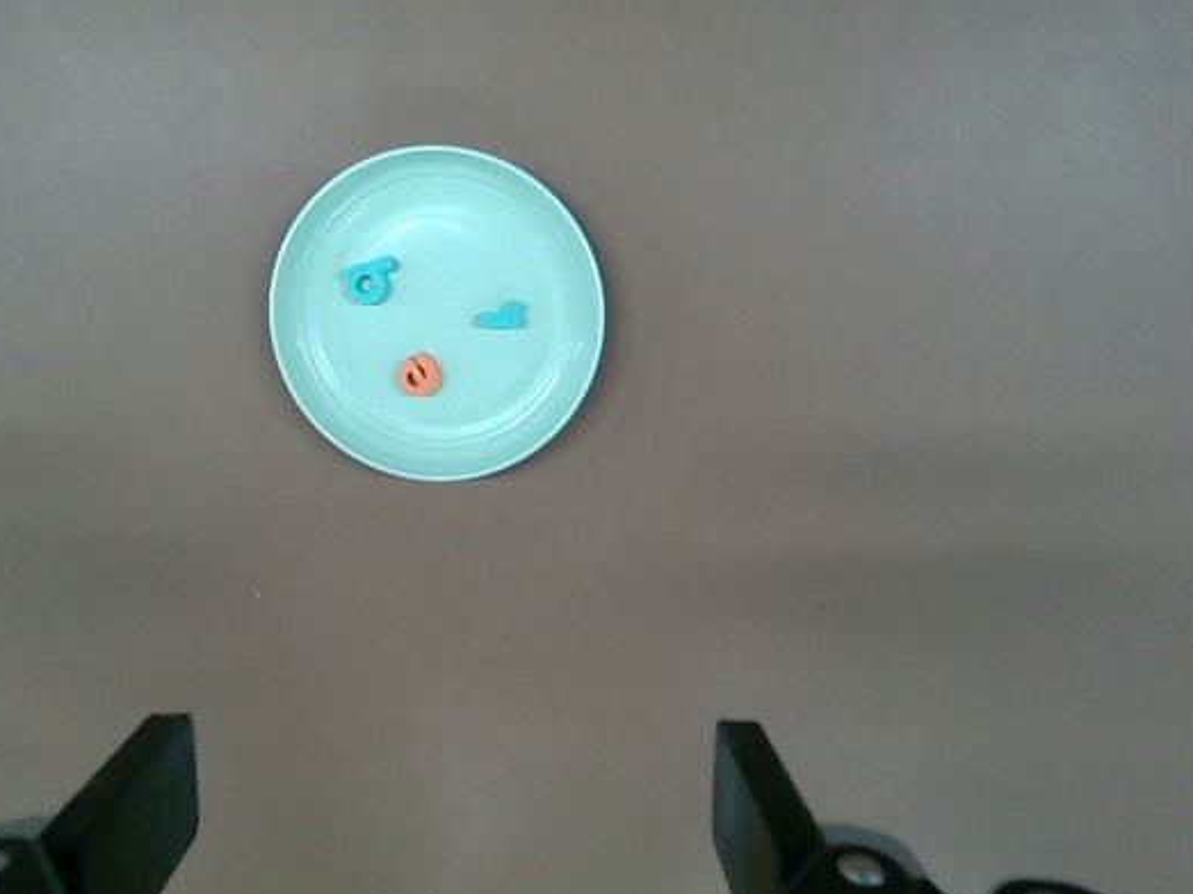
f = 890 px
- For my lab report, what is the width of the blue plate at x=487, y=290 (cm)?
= 19.8
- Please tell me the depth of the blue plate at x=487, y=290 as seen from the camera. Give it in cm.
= 53.8
